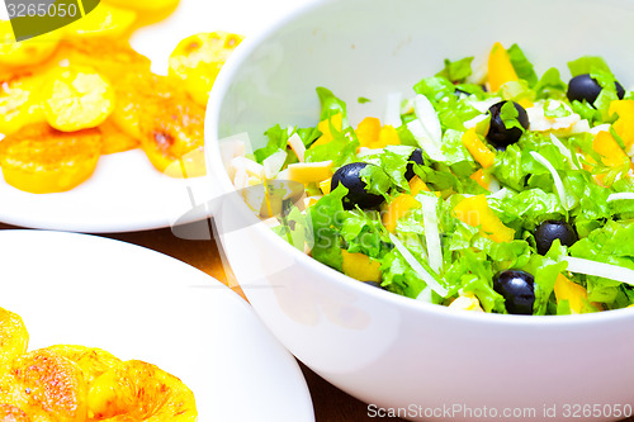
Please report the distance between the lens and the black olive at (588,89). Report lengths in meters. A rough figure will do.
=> 0.47 meters.
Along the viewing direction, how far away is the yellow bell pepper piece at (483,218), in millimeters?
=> 412 millimeters.
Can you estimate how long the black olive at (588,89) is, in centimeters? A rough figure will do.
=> 2 centimeters.
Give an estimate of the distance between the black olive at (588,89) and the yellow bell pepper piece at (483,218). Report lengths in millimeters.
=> 91 millimeters.
